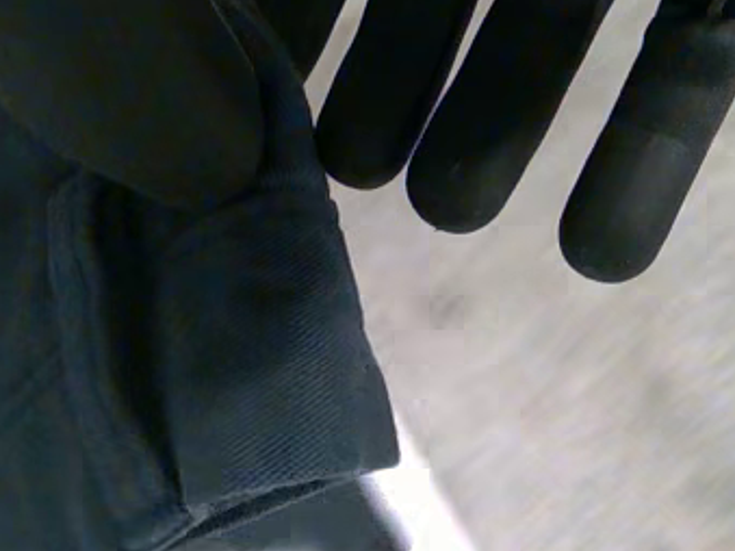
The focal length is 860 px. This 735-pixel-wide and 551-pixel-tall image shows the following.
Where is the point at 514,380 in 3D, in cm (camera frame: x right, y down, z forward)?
(9.5, 6.8, 55.9)

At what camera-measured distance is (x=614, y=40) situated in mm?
533

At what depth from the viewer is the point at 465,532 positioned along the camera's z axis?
0.572 metres

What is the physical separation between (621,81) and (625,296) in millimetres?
134

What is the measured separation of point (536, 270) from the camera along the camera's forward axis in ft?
1.813

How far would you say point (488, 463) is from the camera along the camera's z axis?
1.859ft

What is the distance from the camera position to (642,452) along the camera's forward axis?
538 mm

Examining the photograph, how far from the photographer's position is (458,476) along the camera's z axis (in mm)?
573

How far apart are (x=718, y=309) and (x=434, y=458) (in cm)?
20.4

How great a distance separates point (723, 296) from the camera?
0.521 metres

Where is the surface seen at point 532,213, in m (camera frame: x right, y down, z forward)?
(0.106, -0.040, 0.552)

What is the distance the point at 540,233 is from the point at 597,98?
0.091 meters

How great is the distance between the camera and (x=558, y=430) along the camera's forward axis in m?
0.553

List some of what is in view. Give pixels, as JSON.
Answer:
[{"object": "thick stitched hem", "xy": [209, 350]}]
